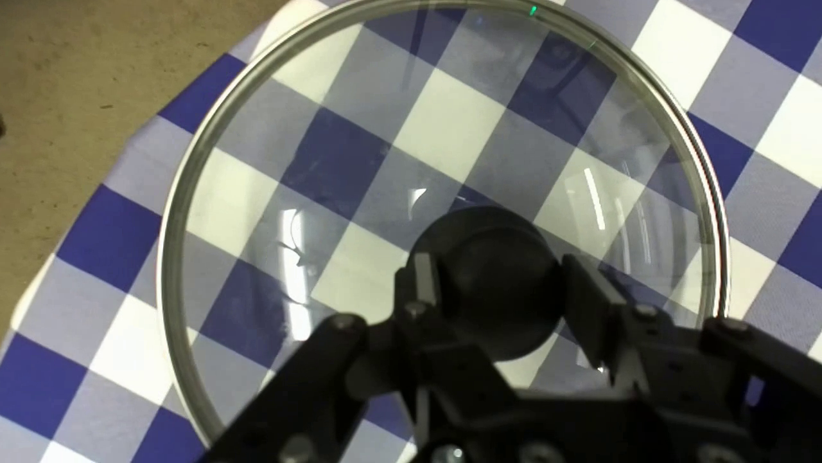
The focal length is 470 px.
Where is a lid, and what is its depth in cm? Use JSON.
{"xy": [334, 161], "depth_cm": 23.4}
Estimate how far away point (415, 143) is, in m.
0.236
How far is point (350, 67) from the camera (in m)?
0.229
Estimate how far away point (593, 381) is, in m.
0.246
